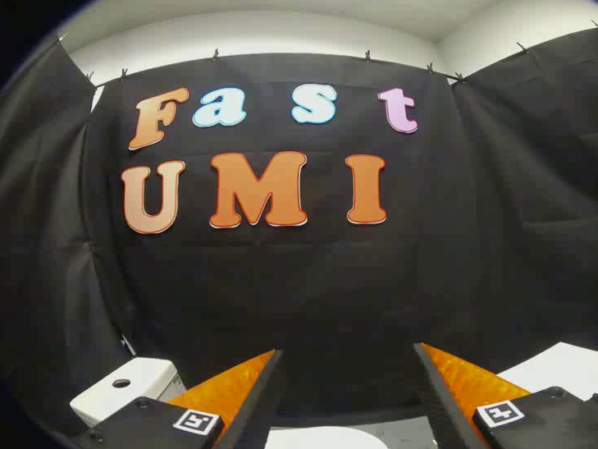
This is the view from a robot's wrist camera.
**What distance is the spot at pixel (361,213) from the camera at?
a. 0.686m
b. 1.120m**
b. 1.120m

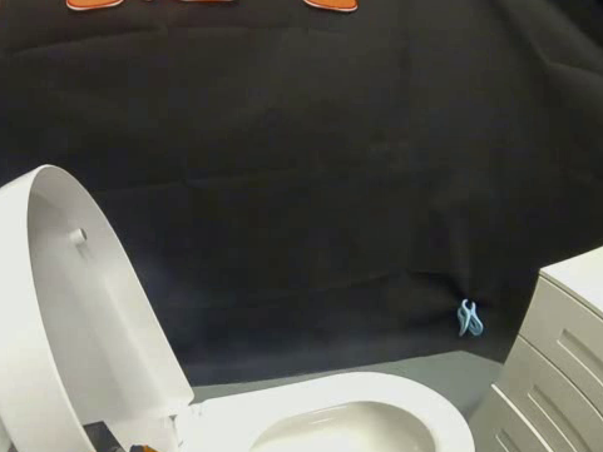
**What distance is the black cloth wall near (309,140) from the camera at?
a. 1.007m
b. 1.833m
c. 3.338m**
a. 1.007m

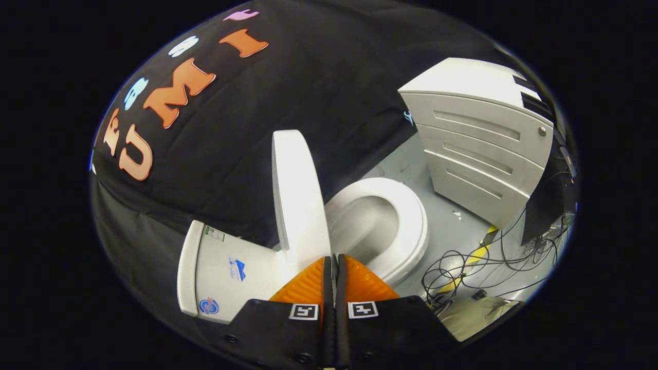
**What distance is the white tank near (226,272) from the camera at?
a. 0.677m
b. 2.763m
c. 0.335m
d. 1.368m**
c. 0.335m

